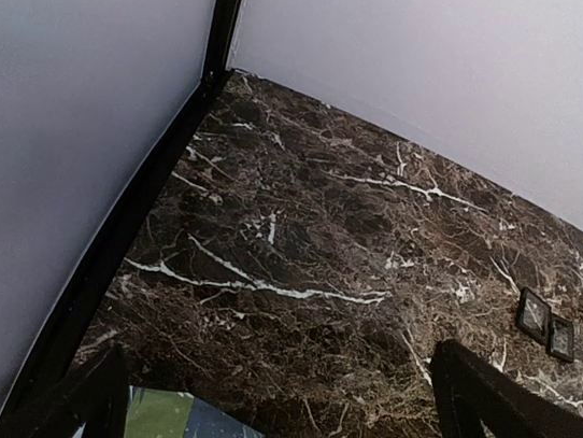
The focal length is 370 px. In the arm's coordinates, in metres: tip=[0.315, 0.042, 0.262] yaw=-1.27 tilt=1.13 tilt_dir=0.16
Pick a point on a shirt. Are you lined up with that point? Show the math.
Shirt: at (179, 418)
Spot straight below the gripper: (199, 411)
Offset right in the image ≈ -0.015 m
Offset up in the image ≈ -0.007 m
Image right, in the arm's axes = (cos(yaw), sin(yaw)) = (cos(-1.27), sin(-1.27)) = (0.296, -0.955)
Image up, in the arm's axes = (-sin(yaw), cos(yaw)) = (0.955, 0.296)
Move = offset right × image right + offset up × image up = -0.015 × (0.296, -0.955) + (-0.007) × (0.955, 0.296) = (-0.011, 0.012) m
Goal = tip + move = (0.315, 0.042) + (-0.011, 0.012) = (0.304, 0.054) m
Length of the move = √((-0.011)² + 0.012²) = 0.016 m
Lined up (within 0.02 m)? 0.016 < 0.02, so yes
